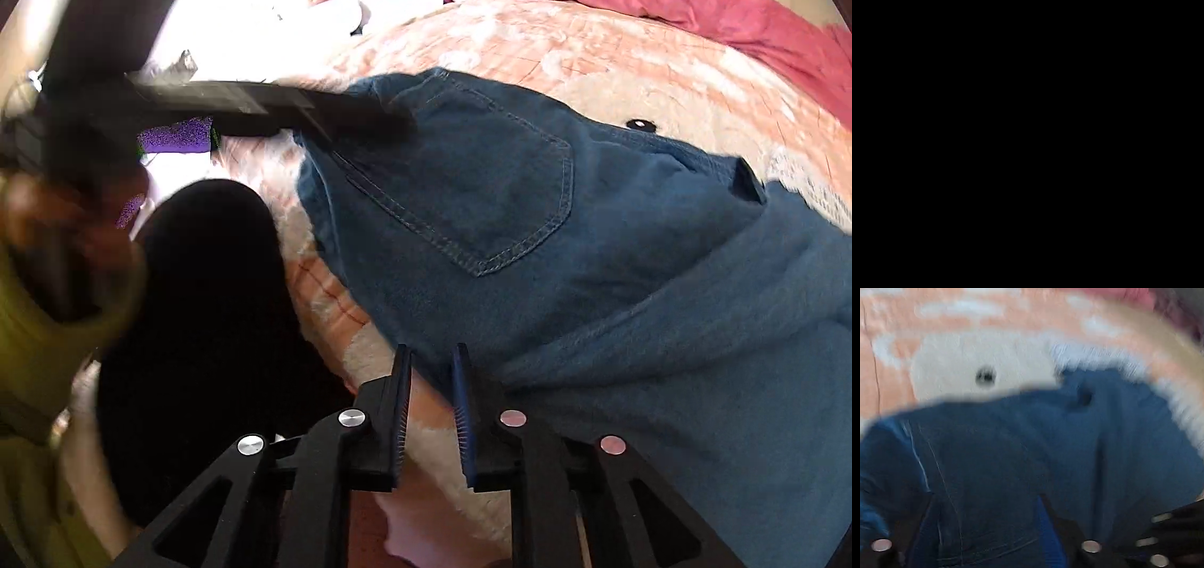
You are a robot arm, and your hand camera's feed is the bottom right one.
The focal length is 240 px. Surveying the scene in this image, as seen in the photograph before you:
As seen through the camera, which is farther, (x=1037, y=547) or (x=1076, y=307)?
(x=1076, y=307)

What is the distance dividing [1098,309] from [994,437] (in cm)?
65.7

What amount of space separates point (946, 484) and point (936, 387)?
0.475ft

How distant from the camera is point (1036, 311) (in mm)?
494

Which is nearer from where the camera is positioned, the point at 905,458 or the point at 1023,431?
the point at 905,458

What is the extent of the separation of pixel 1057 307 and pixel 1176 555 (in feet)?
1.893

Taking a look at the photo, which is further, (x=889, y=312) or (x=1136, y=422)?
(x=889, y=312)

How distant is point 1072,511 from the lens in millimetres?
189

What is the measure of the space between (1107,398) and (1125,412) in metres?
0.034

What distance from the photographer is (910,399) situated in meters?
0.235

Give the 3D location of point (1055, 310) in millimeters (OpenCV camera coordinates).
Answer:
(68, -287, 545)

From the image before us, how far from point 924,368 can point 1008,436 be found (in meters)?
0.156

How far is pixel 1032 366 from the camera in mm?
343

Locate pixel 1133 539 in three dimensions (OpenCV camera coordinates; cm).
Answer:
(10.2, 10.3, 20.1)

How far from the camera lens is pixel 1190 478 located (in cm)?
28.4

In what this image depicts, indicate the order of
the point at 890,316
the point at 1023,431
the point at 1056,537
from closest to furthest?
1. the point at 1056,537
2. the point at 1023,431
3. the point at 890,316

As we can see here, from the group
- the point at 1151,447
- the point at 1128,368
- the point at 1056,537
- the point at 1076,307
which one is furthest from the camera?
the point at 1076,307

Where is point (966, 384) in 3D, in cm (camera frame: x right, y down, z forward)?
(-7.7, -5.2, 27.6)

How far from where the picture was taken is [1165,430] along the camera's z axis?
0.328m

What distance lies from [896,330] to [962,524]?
325 mm

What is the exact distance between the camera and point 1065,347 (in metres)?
0.417

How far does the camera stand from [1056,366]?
1.193ft

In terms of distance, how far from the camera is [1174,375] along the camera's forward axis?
0.517m
